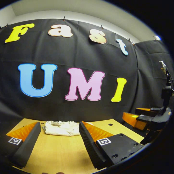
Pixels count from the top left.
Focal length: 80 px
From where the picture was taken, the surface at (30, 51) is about 46.8 cm away.
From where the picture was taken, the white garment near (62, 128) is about 56.8 cm away.
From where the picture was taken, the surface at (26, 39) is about 42.6 cm away.
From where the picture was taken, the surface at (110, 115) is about 84.9 cm away.
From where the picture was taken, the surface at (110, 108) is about 81.2 cm away.
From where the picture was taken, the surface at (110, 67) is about 74.9 cm away.
